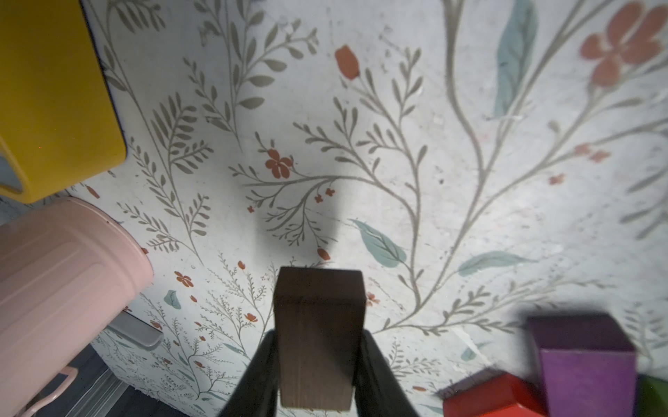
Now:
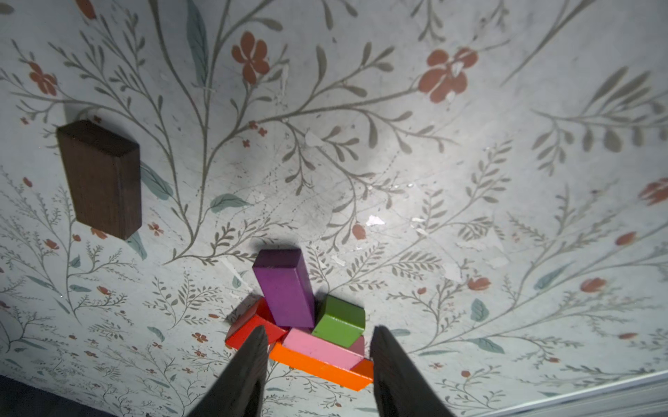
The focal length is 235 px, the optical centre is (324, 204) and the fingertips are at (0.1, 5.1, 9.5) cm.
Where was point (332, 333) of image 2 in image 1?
out of view
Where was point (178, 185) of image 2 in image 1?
[416, 249]
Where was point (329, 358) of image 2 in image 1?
out of view
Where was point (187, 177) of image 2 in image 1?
[434, 237]
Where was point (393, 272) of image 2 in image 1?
out of view
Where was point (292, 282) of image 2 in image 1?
[617, 371]
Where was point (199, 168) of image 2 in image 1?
[458, 224]
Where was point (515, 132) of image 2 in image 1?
out of view
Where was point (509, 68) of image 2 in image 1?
out of view
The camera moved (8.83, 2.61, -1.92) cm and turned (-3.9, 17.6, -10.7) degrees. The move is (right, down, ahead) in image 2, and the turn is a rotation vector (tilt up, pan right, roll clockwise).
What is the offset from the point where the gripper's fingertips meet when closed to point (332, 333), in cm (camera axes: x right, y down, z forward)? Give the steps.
Match in image 1: out of view, so can't triangulate
Depth by eye ≈ 16.8 cm
Right of the camera ≈ 0.6 cm
Down from the camera ≈ 8.6 cm
Offset = (right, down, depth) - fingertips = (0.6, 8.6, 16.8) - (0.1, 5.1, 9.5) = (0.5, 3.5, 7.3) cm
Between the fingers? no
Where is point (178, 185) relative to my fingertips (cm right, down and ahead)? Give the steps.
Match in image 1: (416, 249)
Lens distortion: small
Corrected for the turn = (416, 249) rotated by (3.9, -17.6, 10.7) degrees = (332, 239)
Disparity in x = 332 - 178 = 154 px
Pixels from centre = 332 - 324 = 8 px
Depth = (focal length * move right - pixels from centre * move ahead) / disparity = (235 * 8.83 - 8 * (-1.92)) / 154 = (2075.05 - (-15.36)) / 154 = 2090.41 / 154 = 13.6 cm
Right of the camera = (x - centre x) * depth / focal length = (178 - 324) * 13.6 / 235 = -8.4 cm
Down from the camera = (y - centre y) * depth / focal length = (185 - 204) * 13.6 / 235 = -1.1 cm
Offset = (right, down, depth) - fingertips = (-8.4, -1.1, 13.6) - (0.1, 5.1, 9.5) = (-8.5, -6.2, 4.1) cm
Between the fingers? no
